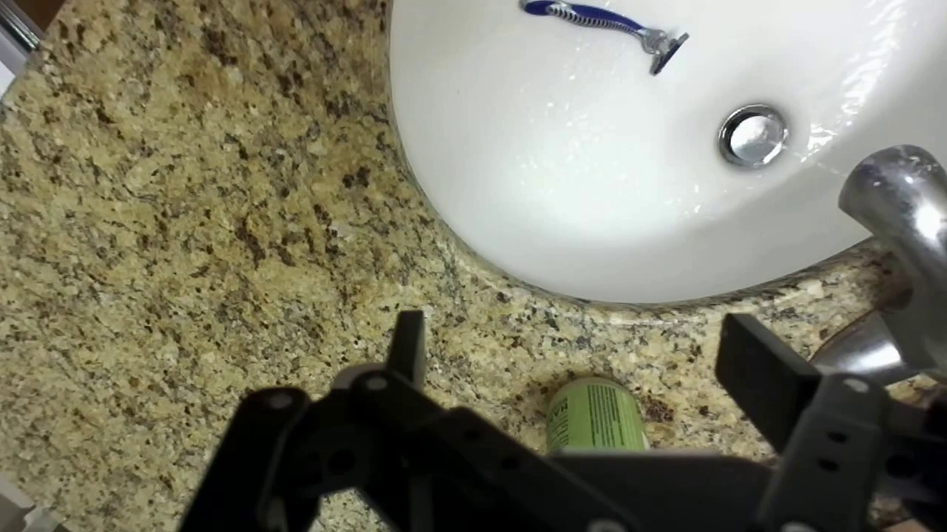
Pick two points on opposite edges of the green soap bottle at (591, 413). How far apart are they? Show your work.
Real span ≈ 6.2 cm
Edge pixels: (546, 414), (641, 413)
Span in pixels = √((641 - 546)² + (414 - 413)²) = 95 px
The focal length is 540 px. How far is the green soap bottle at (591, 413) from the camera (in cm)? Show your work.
Depth = focal length · real span / span in pixels = 540 · 6.2 / 95 = 35.2 cm
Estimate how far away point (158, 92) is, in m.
0.36
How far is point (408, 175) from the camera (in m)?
0.36
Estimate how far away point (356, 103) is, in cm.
34.5
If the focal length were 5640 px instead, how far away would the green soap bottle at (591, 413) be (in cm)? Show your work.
Depth = focal length · real span / span in pixels = 5640 · 6.2 / 95 = 368.1 cm
